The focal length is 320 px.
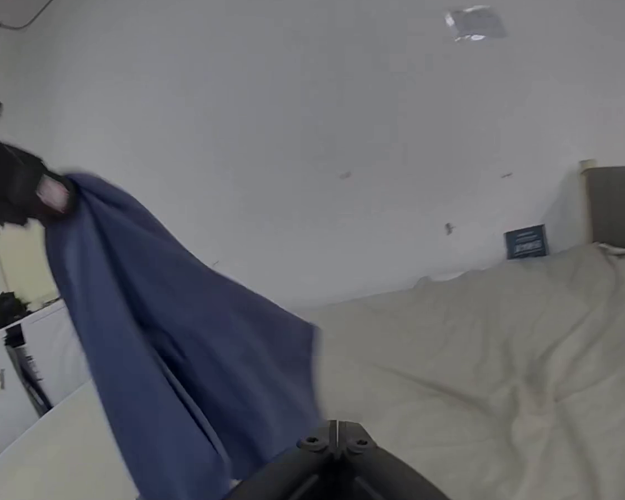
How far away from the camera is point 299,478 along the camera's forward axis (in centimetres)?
7.1

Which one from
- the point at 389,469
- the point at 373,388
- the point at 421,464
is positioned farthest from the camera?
the point at 373,388

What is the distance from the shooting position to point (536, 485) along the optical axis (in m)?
0.23

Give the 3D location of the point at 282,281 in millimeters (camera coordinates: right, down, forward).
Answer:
(-127, 131, 1321)

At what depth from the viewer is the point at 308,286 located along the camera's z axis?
1.30 meters

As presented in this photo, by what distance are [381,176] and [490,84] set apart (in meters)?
0.58

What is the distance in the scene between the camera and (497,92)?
3.237 ft

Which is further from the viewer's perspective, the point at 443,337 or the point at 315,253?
the point at 315,253

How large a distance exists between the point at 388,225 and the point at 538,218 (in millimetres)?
612

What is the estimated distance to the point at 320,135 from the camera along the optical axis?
118.5 cm

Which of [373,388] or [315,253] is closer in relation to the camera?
[373,388]

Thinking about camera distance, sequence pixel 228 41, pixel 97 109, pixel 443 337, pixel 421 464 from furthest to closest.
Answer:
pixel 97 109 > pixel 228 41 > pixel 443 337 > pixel 421 464

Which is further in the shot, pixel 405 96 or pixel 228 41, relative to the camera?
pixel 228 41

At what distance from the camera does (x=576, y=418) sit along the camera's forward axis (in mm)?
294

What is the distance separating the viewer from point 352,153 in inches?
45.95

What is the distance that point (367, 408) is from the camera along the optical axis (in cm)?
50.4

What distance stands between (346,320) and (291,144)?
28.25 inches

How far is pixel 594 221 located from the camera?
2.824ft

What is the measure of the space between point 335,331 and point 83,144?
1.75 metres

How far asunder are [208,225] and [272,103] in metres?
0.59

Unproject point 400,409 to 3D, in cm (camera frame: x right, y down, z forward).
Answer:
(14.8, 26.7, 47.2)

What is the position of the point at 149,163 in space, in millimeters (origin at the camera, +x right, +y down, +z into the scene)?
(-788, -432, 1385)

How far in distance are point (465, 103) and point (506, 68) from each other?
25.1 centimetres
